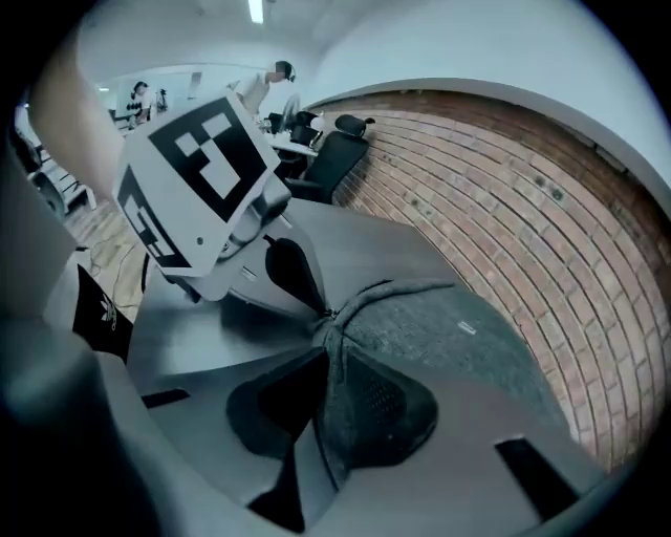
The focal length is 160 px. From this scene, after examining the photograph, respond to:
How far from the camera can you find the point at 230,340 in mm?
137

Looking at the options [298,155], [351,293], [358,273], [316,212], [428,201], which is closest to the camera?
[351,293]

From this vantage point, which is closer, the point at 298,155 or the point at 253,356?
the point at 253,356

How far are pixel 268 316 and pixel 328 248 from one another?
18.1 centimetres

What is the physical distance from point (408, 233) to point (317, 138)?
4.799 feet

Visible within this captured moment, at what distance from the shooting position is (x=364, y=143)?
0.841m

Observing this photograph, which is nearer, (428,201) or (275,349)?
(275,349)

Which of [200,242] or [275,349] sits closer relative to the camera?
[200,242]

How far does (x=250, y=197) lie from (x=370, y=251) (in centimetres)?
31.6

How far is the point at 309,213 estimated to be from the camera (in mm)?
377

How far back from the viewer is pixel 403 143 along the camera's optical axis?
710mm

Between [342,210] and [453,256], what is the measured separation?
18.20 inches

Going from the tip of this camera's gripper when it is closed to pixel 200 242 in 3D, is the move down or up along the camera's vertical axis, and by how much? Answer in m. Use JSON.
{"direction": "up", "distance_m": 0.064}

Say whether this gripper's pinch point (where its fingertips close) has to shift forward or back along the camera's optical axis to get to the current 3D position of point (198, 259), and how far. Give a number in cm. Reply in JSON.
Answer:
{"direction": "back", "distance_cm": 5.4}

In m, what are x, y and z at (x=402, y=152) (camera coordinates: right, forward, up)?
(0.366, 0.726, 0.650)

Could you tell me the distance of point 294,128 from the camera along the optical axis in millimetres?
1332

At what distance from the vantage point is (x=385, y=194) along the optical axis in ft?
2.824

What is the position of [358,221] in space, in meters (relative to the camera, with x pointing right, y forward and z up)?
(0.064, 0.450, 0.140)

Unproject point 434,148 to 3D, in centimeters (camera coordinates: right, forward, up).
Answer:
(45.7, 55.9, 56.3)

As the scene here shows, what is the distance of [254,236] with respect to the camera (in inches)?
3.88

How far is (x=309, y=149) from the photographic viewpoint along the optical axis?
1.312 metres

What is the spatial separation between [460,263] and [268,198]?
2.170 feet

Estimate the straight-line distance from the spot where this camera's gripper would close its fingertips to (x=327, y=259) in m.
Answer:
0.193

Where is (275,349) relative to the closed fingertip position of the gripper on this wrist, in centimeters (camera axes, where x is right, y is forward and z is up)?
(-5.7, 4.4, -3.1)

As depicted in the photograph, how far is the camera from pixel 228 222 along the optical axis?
6.4 centimetres

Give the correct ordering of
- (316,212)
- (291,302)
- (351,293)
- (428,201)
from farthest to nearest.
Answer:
(428,201) > (316,212) > (351,293) > (291,302)

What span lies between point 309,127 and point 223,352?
190.8 cm
